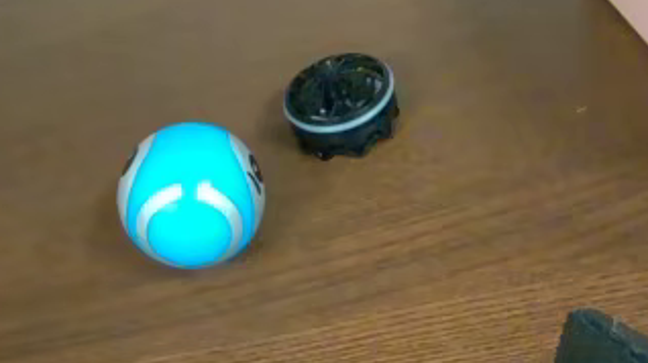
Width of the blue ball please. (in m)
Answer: 0.057 meters.
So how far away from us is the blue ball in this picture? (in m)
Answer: 0.250 meters.
